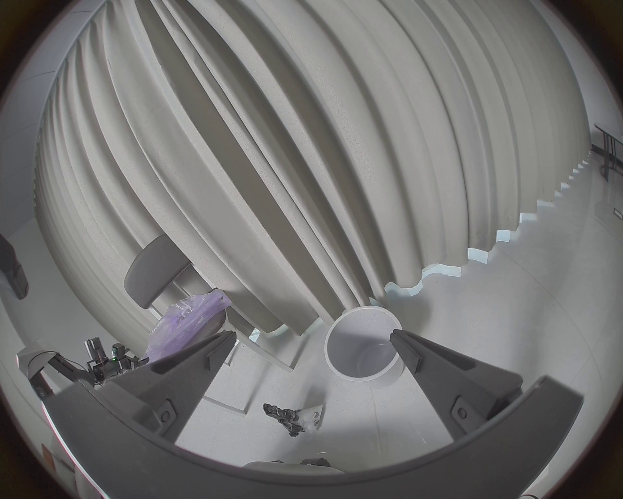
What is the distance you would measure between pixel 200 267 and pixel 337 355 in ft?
2.221

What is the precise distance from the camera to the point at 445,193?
18.84 inches

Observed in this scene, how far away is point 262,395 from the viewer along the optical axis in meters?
0.626

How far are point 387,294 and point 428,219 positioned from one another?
16.41 inches

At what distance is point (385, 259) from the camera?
2.247 ft

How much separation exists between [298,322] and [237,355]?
0.552 metres

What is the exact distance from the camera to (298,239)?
0.606 meters

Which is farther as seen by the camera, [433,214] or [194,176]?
[433,214]

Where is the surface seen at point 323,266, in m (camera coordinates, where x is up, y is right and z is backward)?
(-0.058, 0.042, -0.583)

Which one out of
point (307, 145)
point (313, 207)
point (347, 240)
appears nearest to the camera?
point (307, 145)

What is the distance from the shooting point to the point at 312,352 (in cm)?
73.0

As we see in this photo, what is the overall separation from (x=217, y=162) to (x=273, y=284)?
1.659 feet

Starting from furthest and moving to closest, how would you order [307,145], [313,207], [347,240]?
1. [347,240]
2. [313,207]
3. [307,145]

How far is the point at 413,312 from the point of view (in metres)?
0.638

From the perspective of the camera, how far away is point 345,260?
58.6cm

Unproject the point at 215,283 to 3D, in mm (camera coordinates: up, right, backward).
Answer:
(-155, -455, -719)

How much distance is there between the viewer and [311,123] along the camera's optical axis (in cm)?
38.4

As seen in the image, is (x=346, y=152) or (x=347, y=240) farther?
(x=347, y=240)

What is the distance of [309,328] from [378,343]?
391mm

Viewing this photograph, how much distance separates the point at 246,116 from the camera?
33.3cm

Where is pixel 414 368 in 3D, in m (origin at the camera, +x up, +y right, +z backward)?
(-0.058, 0.051, -0.064)

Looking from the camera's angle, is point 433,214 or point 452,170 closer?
point 452,170

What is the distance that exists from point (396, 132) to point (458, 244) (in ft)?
1.701
